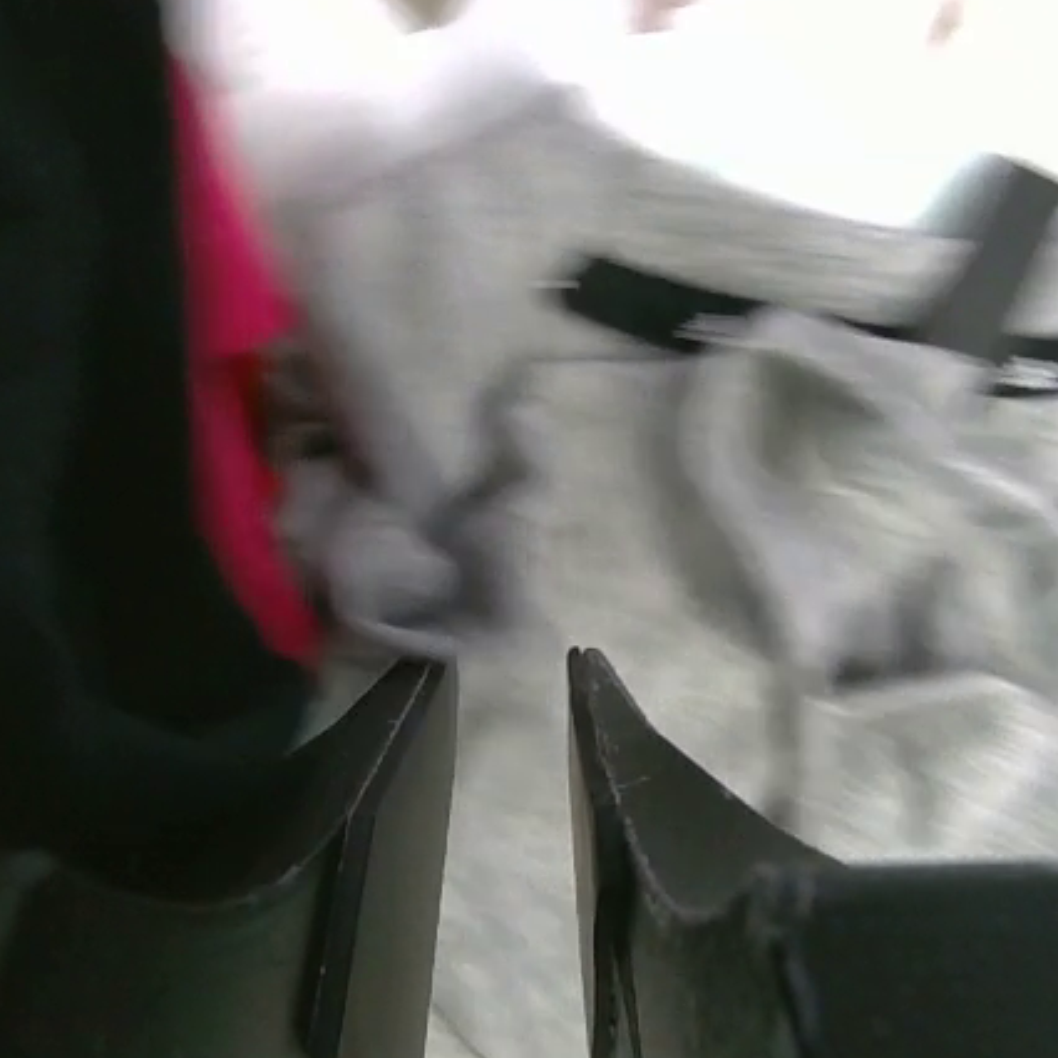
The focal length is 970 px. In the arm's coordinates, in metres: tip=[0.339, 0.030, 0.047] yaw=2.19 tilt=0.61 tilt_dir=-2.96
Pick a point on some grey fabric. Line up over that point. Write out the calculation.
Grey fabric: pixel (1012, 569)
Where the gripper would land: (509, 664)
Error right in the picture ≈ 0.084 m
Error up in the picture ≈ 0.010 m
Picture right, in the arm's axes = (cos(yaw), sin(yaw)) = (cos(2.19), sin(2.19)) = (-0.580, 0.814)
Picture up, in the arm's axes = (-sin(yaw), cos(yaw)) = (-0.814, -0.580)
Move = error right * picture right + error up * picture up = 0.084 * (-0.580, 0.814) + 0.010 * (-0.814, -0.580) = (-0.057, 0.063) m
Target = tip + move = (0.339, 0.030) + (-0.057, 0.063) = (0.282, 0.093) m
Distance to move = sqrt((-0.057)^2 + 0.063^2) = 0.085 m
Lined up already (within 0.02 m)? 0.085 >= 0.02, so no
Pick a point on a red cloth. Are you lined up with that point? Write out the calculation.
Red cloth: pixel (239, 309)
Where the gripper would land: (509, 664)
Error right in the picture ≈ -0.036 m
Error up in the picture ≈ 0.054 m
Picture right, in the arm's axes = (cos(yaw), sin(yaw)) = (cos(2.19), sin(2.19)) = (-0.580, 0.814)
Picture up, in the arm's axes = (-sin(yaw), cos(yaw)) = (-0.814, -0.580)
Move = error right * picture right + error up * picture up = -0.036 * (-0.580, 0.814) + 0.054 * (-0.814, -0.580) = (-0.023, -0.061) m
Target = tip + move = (0.339, 0.030) + (-0.023, -0.061) = (0.316, -0.031) m
Distance to move = sqrt((-0.023)^2 + (-0.061)^2) = 0.065 m
Lined up (within 0.02 m)? 0.065 >= 0.02, so no
